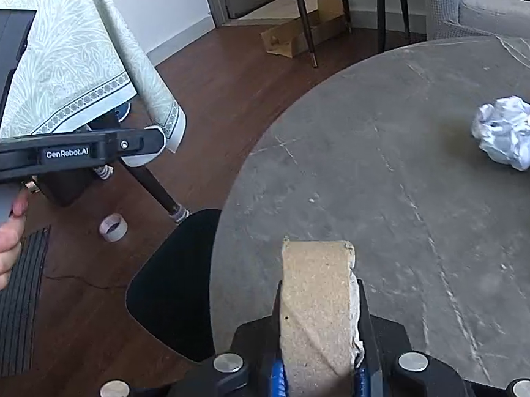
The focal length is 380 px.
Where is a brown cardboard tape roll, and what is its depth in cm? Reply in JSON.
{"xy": [319, 292], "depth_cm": 9.0}
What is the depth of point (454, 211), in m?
0.20
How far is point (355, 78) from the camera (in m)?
0.32
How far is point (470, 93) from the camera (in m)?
0.28
